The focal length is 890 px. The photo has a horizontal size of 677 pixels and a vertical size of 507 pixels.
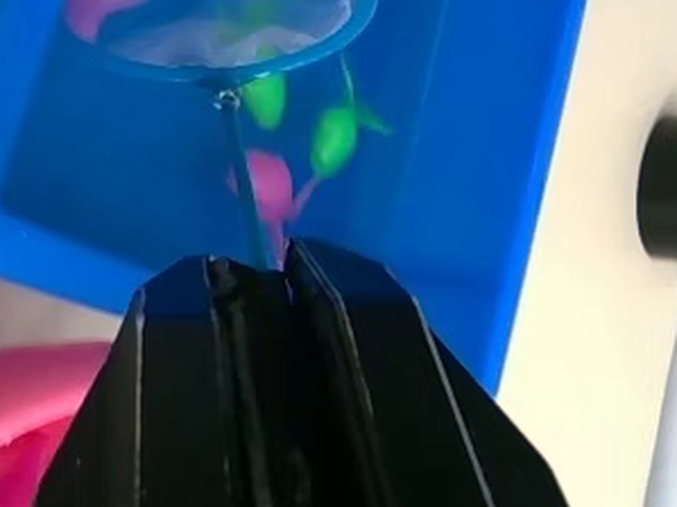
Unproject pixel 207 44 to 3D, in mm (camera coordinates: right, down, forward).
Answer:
(-30, -47, 197)

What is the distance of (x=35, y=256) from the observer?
0.427 ft

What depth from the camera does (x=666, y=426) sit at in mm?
657

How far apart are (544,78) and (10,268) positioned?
0.18 m

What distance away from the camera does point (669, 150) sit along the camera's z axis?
0.55 m

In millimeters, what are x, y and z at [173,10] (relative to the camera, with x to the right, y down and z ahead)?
(-39, -58, 205)

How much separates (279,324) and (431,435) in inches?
0.75

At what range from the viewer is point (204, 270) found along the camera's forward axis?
0.271 ft

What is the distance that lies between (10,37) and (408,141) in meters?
0.17

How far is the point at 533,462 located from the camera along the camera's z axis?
2.62 inches

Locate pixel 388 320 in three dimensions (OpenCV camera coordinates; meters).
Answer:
(0.004, 0.005, 0.072)

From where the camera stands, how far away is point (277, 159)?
0.25 meters

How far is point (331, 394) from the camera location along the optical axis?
69 millimetres

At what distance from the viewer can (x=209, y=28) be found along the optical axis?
0.20m

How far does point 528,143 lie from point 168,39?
11.1 cm

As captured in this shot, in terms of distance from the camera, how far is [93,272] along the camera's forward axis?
0.471 feet

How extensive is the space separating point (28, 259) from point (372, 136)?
0.537 feet
